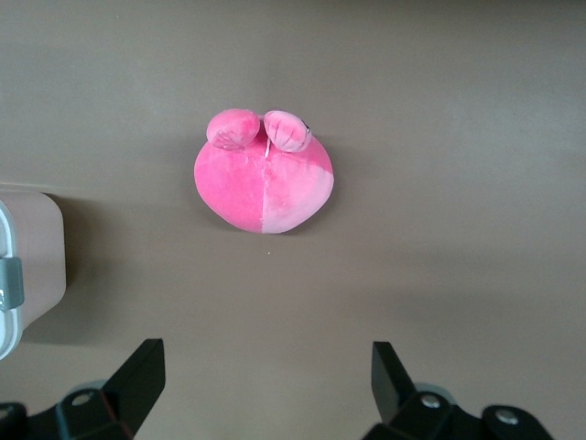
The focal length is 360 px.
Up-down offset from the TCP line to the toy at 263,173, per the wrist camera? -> 86 mm up
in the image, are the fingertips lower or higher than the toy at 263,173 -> lower
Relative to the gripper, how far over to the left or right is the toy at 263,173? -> 24 mm left
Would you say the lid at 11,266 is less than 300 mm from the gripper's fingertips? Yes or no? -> no
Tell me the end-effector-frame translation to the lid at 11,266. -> 340 mm left, 28 mm down and 274 mm forward
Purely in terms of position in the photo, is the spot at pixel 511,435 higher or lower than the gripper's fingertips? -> lower
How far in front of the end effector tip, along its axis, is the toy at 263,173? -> 260 mm
